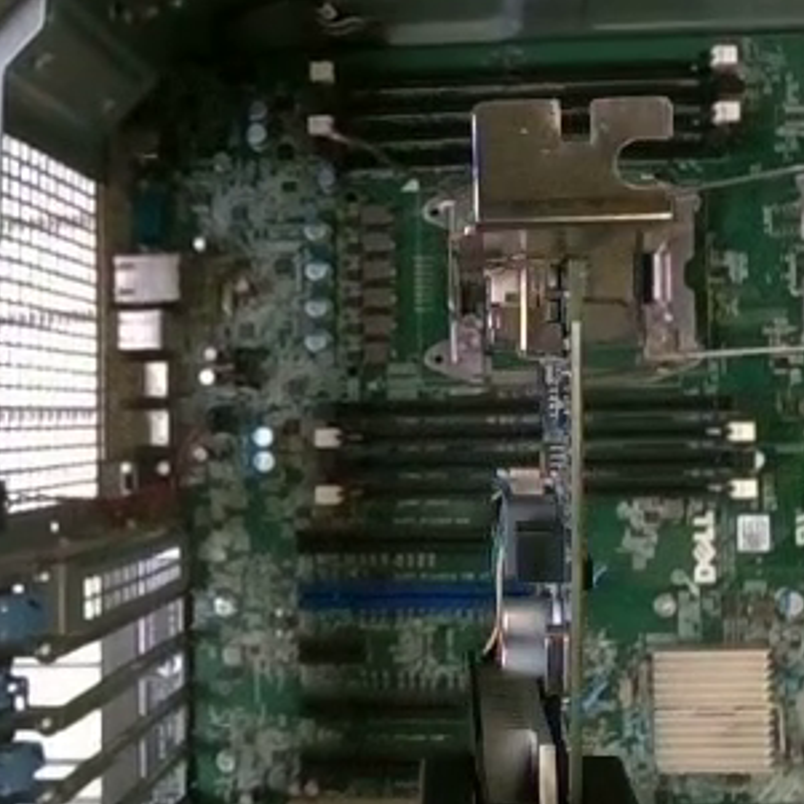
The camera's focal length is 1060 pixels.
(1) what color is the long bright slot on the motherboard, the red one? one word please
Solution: blue
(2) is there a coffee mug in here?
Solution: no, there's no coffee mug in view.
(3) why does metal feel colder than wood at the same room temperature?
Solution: metal conducts heat away from your skin faster than wood does.
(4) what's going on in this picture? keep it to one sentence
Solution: it's a view inside an open computer, with a green motherboard and a circuit board seen edge-on with a metal bracket in front of it.
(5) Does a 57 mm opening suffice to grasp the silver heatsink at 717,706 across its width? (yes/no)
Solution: Yes.
